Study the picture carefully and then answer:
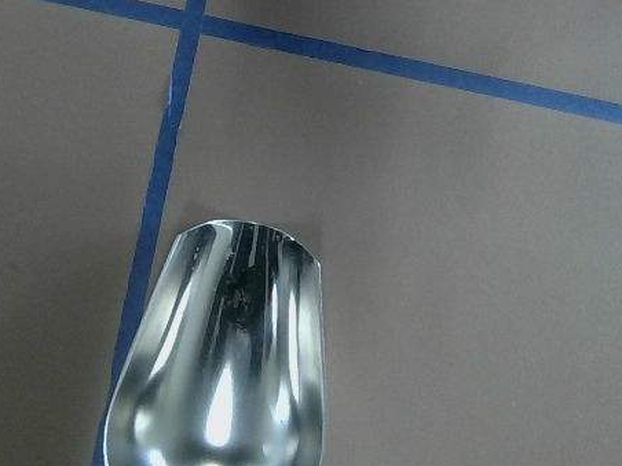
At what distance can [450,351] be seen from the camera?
13.26 inches

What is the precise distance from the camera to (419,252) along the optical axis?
33.3cm

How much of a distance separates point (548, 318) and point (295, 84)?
17.9cm

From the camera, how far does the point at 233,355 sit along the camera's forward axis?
0.300m

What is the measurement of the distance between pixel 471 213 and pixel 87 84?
20.6cm

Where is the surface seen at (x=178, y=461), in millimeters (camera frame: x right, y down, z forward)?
(-61, 105, 294)

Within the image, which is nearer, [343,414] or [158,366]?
[158,366]

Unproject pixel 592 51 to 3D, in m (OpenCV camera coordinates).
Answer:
(0.148, -0.096, 0.341)

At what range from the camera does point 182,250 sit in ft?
1.016

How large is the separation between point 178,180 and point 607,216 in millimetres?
225

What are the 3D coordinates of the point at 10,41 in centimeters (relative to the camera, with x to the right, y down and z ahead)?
(-14.9, -9.5, 30.3)

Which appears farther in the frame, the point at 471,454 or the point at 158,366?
the point at 471,454

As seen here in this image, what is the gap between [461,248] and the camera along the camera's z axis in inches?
13.21

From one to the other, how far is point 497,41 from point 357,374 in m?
0.187

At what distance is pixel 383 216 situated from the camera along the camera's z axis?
330mm

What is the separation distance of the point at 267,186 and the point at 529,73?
149 millimetres

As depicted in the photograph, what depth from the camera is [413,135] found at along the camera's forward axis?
33.0 cm

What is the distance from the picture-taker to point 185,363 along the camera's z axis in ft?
0.979

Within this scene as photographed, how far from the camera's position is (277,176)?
12.69 inches

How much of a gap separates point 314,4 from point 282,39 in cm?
2.4

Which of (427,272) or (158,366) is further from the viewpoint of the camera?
(427,272)
